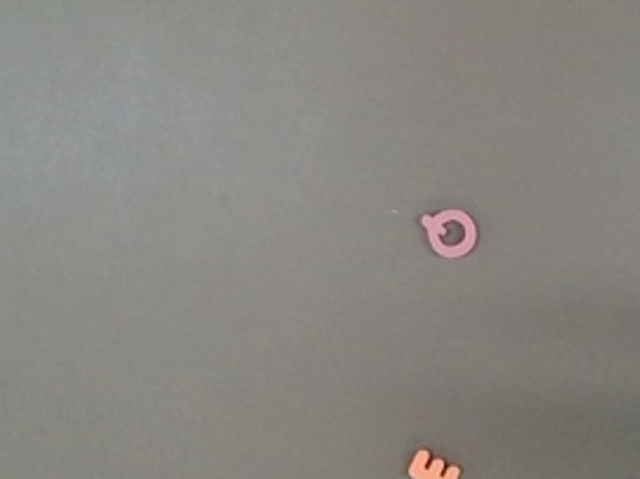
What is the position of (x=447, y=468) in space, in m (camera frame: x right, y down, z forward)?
(0.088, 0.157, 0.627)

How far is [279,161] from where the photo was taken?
2.066 ft

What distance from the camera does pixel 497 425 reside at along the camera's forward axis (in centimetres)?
62.7

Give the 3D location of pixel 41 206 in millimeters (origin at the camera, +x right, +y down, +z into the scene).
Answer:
(-187, -23, 641)

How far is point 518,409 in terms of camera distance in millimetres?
626

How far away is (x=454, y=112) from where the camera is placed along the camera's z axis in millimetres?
621

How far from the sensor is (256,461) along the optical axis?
63.8 centimetres

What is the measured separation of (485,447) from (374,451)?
76 millimetres

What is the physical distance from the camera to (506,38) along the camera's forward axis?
617mm

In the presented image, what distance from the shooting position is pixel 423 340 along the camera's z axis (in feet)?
2.061

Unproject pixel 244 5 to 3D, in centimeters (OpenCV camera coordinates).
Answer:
(-5.1, -16.0, 62.7)

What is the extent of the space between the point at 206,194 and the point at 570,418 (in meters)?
0.294

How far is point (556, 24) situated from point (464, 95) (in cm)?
8.1

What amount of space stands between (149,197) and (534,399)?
0.977 feet

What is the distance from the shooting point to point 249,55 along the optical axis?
0.628m

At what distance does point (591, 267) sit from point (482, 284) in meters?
0.076

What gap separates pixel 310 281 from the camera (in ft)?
2.072

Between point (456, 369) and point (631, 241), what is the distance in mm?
150
